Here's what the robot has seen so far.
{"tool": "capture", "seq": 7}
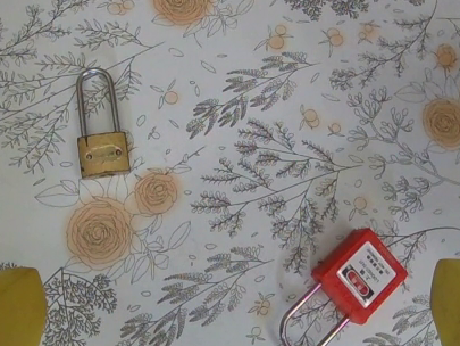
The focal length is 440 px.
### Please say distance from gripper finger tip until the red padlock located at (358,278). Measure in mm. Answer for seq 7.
The red padlock located at (358,278) is 202 mm away.

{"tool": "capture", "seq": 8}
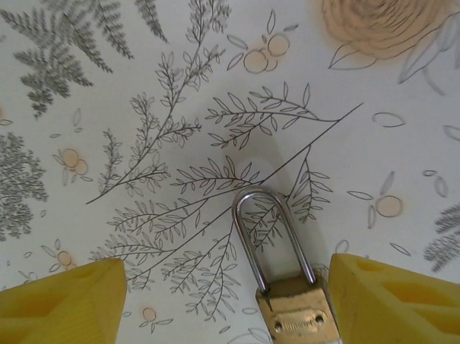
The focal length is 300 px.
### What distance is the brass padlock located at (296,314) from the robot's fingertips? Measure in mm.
That's about 52 mm.

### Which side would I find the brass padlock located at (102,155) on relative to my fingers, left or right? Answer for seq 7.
Left for the brass padlock located at (102,155).

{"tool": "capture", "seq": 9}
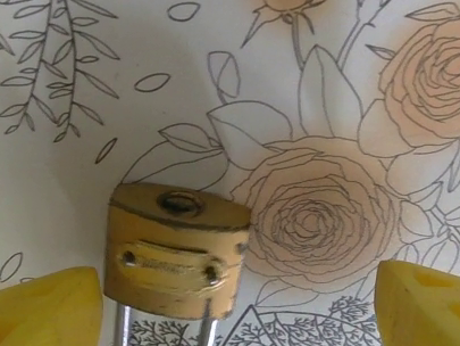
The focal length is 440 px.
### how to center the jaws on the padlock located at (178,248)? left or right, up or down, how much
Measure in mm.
Move the gripper 11 mm left and 11 mm up.

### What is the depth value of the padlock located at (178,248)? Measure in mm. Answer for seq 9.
I'd estimate 88 mm.

